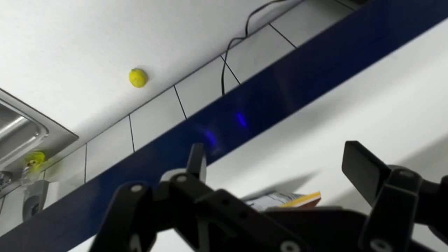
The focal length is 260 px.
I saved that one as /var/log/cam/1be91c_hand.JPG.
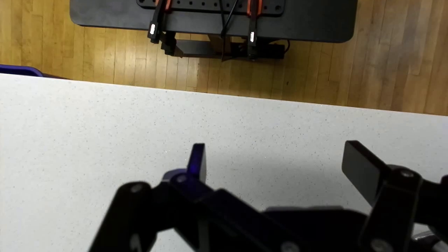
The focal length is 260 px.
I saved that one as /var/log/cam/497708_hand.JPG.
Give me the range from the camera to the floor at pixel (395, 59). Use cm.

~136.2 centimetres

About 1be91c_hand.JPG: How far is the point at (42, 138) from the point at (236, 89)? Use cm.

~90.8 centimetres

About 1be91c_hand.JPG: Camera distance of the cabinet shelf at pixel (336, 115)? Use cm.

~26.5 centimetres

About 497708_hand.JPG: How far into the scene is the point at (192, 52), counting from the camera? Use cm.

~132.1 centimetres

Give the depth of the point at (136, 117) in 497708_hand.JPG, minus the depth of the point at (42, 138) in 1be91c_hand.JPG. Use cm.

-34.2 centimetres

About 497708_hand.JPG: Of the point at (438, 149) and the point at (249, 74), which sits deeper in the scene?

the point at (249, 74)

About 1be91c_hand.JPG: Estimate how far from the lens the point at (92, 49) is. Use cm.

~76.1 centimetres

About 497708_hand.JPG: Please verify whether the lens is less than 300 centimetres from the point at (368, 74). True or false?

true

